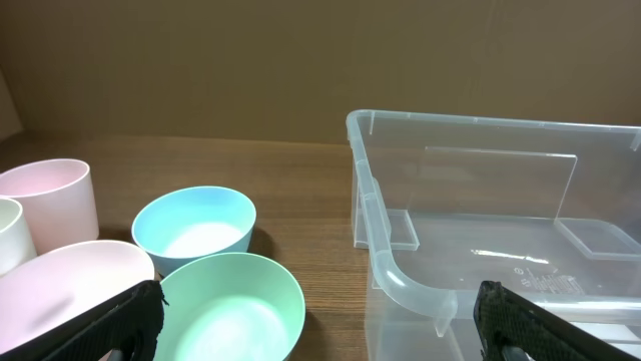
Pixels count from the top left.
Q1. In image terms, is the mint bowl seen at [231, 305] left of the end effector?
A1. Yes.

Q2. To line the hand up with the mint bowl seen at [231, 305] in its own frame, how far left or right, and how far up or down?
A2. Left 3.1 inches, then down 6.0 inches.

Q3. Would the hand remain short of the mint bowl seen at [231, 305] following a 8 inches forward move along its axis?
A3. No.

